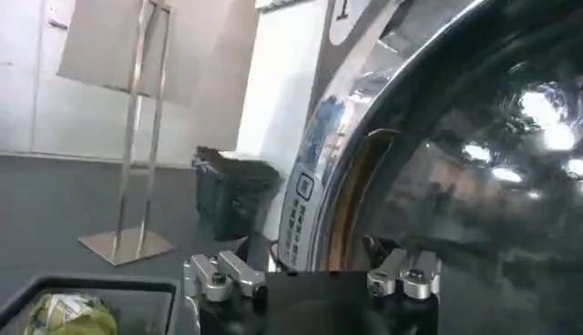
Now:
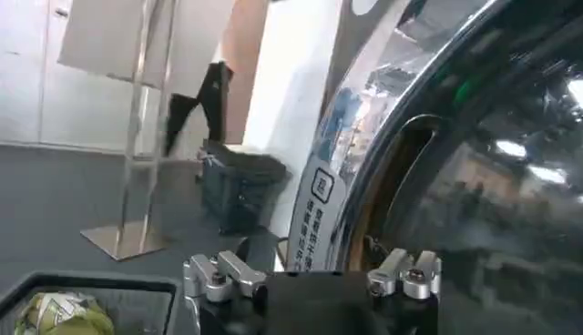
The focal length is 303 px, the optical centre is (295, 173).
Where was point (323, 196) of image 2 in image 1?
[305, 193]
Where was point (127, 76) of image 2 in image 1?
[122, 86]
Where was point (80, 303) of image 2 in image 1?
[86, 303]
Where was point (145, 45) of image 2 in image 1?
[141, 56]
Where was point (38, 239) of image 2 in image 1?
[37, 247]
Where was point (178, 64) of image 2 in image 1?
[172, 74]
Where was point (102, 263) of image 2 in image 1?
[101, 268]
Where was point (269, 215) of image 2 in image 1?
[262, 220]
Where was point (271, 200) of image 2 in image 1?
[264, 205]
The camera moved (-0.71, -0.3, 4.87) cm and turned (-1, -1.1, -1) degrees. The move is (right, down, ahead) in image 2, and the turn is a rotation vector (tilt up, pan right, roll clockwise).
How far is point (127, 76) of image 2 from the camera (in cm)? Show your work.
Match in image 1: (122, 86)
Lens distortion: small
With the camera's turn undone = (122, 86) rotated by (1, 1.1, 1) degrees = (130, 78)
Shift in x = 130 - 127 = 3 px, too small to triangulate
Depth by eye ~ 112.6 cm
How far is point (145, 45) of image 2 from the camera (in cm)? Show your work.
Match in image 1: (141, 56)
Lens distortion: small
With the camera's turn undone = (141, 56) rotated by (1, 1.1, 1) degrees = (149, 48)
Shift in x = 149 - 145 = 4 px, too small to triangulate
Depth by eye ~ 112.8 cm
